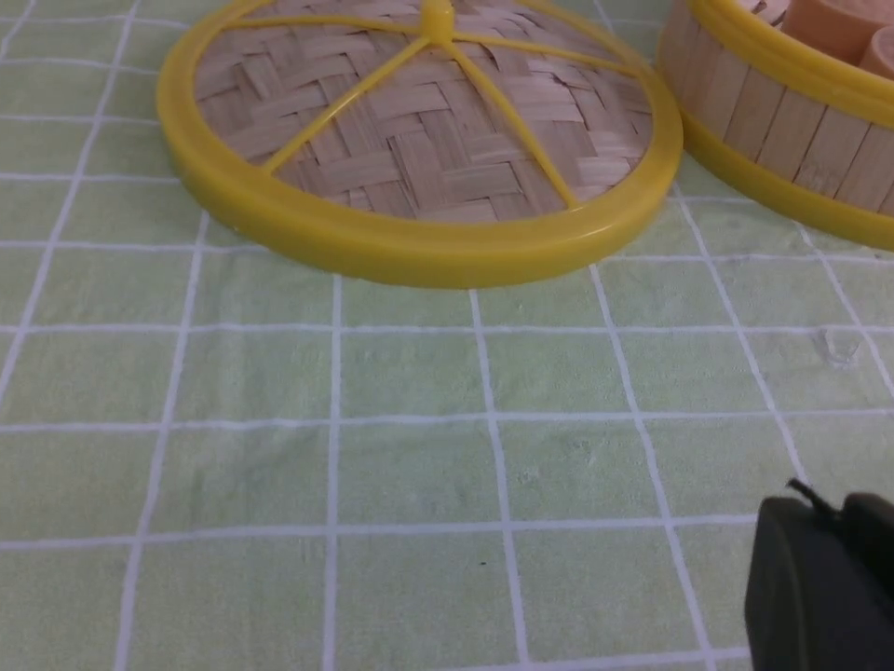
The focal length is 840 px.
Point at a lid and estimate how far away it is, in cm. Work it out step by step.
Position in the image: (457, 115)
Edges: (201, 111), (651, 111)
Span in the image = 651 − 201 = 450 px
True span ≈ 19.0 cm
Distance = focal length × true span / span in the image = 840 × 19.0 / 450 = 35.5 cm
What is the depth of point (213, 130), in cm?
32.1
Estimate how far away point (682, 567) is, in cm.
23.7
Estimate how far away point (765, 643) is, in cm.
10.9
